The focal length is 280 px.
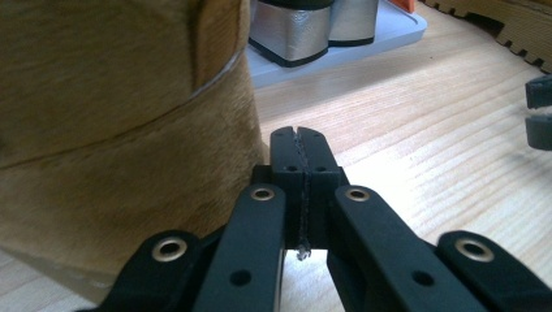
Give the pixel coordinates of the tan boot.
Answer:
(98, 130)

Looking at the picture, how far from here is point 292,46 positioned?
0.206m

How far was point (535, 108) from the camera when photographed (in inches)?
8.64

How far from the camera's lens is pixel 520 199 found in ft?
0.571

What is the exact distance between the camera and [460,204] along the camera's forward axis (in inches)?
6.64

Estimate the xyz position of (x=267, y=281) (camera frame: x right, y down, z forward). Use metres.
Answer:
(-0.001, 0.022, 0.050)

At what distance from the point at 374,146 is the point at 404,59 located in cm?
12.2

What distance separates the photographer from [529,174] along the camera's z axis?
0.187 metres

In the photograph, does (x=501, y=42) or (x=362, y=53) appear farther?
(x=501, y=42)

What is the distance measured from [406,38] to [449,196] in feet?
0.576

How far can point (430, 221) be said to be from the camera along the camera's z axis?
160 millimetres

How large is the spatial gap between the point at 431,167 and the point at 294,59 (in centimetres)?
12.2

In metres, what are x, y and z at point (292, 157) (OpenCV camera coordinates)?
(0.005, 0.001, 0.092)

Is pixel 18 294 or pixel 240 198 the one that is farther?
pixel 18 294

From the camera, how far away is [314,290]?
133 mm

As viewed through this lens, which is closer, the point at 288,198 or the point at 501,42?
the point at 288,198

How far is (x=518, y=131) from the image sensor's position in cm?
21.3

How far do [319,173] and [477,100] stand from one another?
0.724 feet
